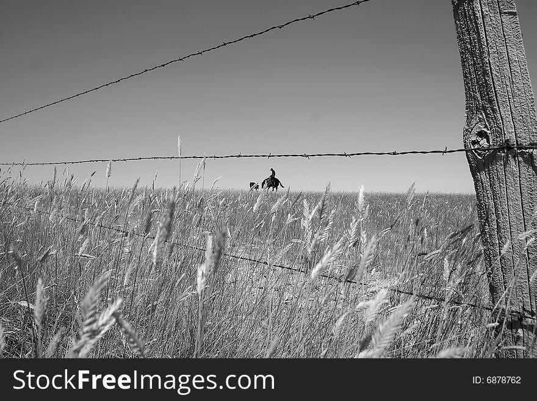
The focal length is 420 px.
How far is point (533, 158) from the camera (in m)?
0.792
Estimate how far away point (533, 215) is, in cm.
78.7
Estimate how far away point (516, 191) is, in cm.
80.2
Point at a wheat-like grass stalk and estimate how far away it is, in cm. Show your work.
Location: (200, 290)
Edges: (196, 357), (209, 235)
Apparent span = √((209 − 196)² + (357 − 235)²) = 123 px
Real span ≈ 16.0 cm
Depth = focal length × real span / apparent span = 420 × 16.0 / 123 = 54.6 cm
